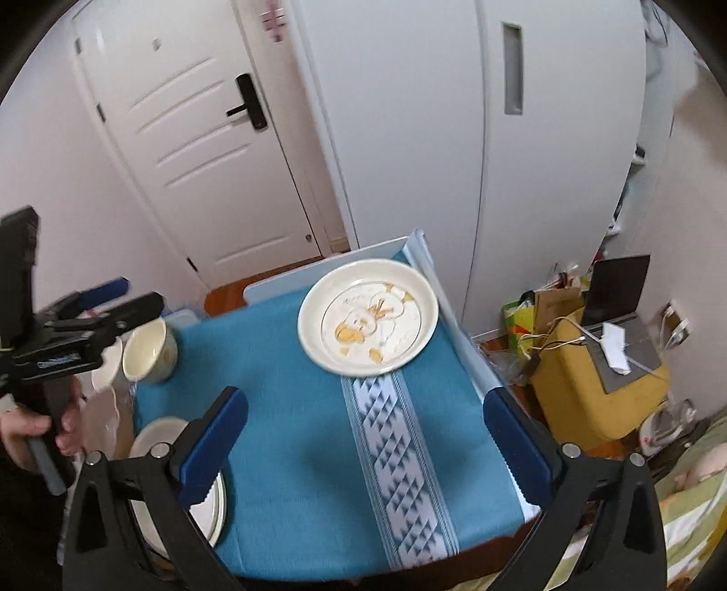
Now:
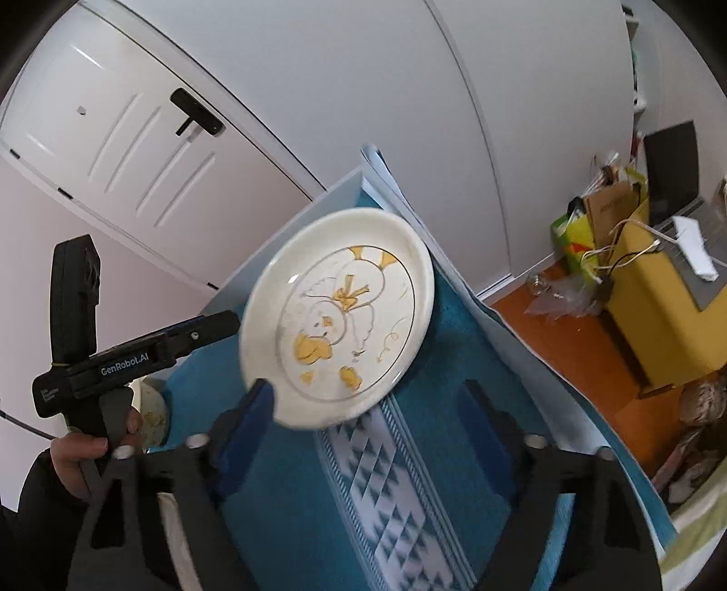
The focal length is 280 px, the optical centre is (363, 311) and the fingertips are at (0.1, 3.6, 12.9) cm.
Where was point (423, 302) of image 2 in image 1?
[430, 325]
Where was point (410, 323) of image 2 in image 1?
[415, 336]
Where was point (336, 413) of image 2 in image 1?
[361, 371]
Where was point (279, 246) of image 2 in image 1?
[332, 267]
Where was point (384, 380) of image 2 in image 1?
[396, 361]
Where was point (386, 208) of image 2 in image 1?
[414, 268]
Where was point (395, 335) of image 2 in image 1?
[406, 339]
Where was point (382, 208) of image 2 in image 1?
[411, 266]
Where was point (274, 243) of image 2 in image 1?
[326, 264]
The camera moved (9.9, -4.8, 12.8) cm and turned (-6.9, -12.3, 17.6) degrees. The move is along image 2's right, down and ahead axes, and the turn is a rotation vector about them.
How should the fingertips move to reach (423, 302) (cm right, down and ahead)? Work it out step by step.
In image 1: (430, 325)
Lens distortion: small
With the camera's turn undone = (430, 325) rotated by (6.9, 12.3, -17.6) degrees = (494, 259)
Disparity in x = 494 - 423 = 71 px
Pixels from centre = 494 - 363 = 131 px
Depth = (focal length * move right - pixels from centre * move ahead) / disparity = (280 * 9.9 - 131 * 12.8) / 71 = (2772 - 1676.8) / 71 = 1095.2 / 71 = 15.4 cm
Right of the camera = (x - centre x) * depth / focal length = (423 - 363) * 15.4 / 280 = 3.3 cm
Down from the camera = (y - centre y) * depth / focal length = (302 - 311) * 15.4 / 280 = -0.5 cm
Offset = (right, down, depth) - fingertips = (3.3, -0.5, 15.4) - (0.1, 3.6, 12.9) = (3.2, -4.1, 2.5) cm
Between the fingers? no
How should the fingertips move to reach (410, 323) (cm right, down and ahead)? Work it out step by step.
In image 1: (415, 336)
Lens distortion: small
With the camera's turn undone = (415, 336) rotated by (6.9, 12.3, -17.6) degrees = (480, 275)
Disparity in x = 480 - 410 = 70 px
Pixels from centre = 480 - 363 = 117 px
Depth = (focal length * move right - pixels from centre * move ahead) / disparity = (280 * 9.9 - 117 * 12.8) / 70 = (2772 - 1497.6) / 70 = 1274.4 / 70 = 18.2 cm
Right of the camera = (x - centre x) * depth / focal length = (410 - 363) * 18.2 / 280 = 3.1 cm
Down from the camera = (y - centre y) * depth / focal length = (323 - 311) * 18.2 / 280 = 0.8 cm
Offset = (right, down, depth) - fingertips = (3.1, 0.8, 18.2) - (0.1, 3.6, 12.9) = (3.0, -2.8, 5.3) cm
Between the fingers? no
